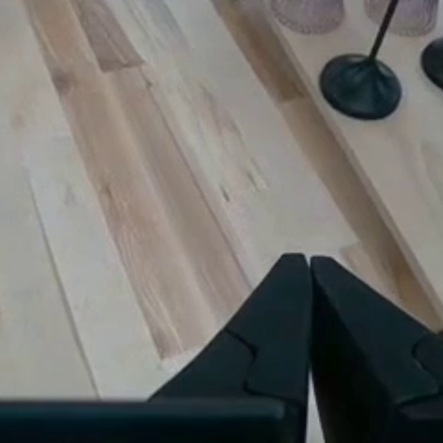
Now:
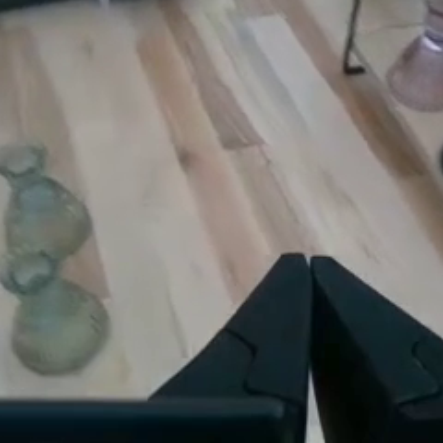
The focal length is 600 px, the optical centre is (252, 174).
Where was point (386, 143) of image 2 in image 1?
[271, 66]
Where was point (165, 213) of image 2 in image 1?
[37, 136]
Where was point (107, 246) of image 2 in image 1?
out of view
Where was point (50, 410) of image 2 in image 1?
on the gripper
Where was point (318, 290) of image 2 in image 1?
on the gripper
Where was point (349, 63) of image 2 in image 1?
out of view
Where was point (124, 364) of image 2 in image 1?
out of view
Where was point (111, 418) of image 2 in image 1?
on the gripper
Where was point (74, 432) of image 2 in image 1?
on the gripper
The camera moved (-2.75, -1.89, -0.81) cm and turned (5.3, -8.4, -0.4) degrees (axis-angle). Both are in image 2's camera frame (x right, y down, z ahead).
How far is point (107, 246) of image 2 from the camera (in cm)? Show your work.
Match in image 1: out of view, so can't triangulate
Estimated depth ≈ 49.6 cm
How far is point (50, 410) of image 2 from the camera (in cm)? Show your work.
Match in image 1: it moves with the camera, so can't triangulate
Estimated depth ≈ 3.6 cm
